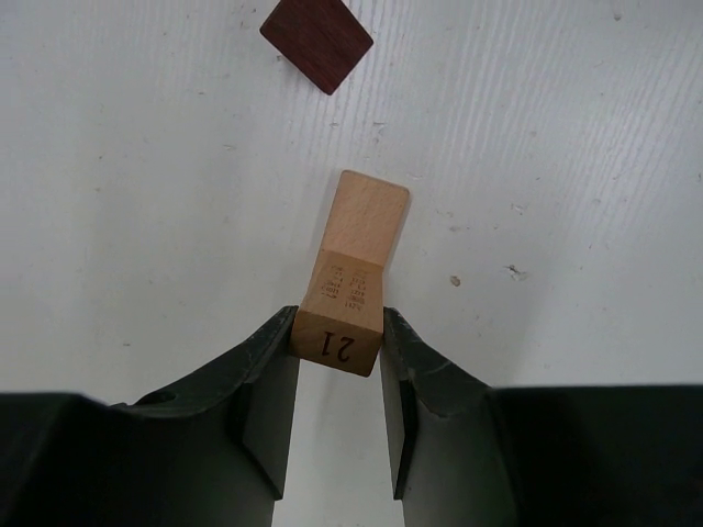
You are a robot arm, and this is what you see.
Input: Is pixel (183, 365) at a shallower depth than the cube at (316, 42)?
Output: no
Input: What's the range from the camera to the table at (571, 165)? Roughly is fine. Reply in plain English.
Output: It's 0.18m away.
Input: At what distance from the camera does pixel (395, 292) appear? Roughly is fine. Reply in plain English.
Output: That's 0.20m.
